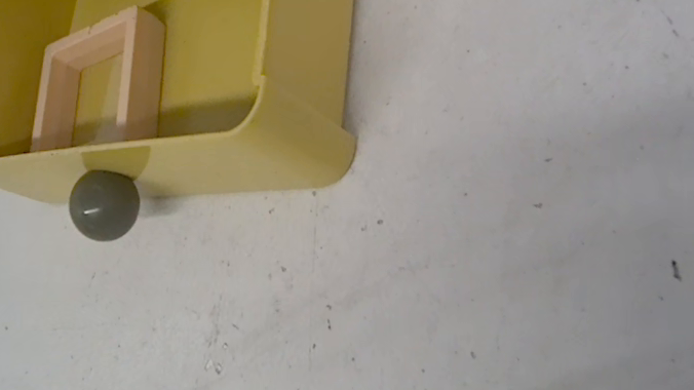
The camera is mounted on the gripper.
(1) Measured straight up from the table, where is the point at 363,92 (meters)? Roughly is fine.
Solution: 0.00 meters.
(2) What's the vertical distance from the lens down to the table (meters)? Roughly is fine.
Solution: 0.21 meters.
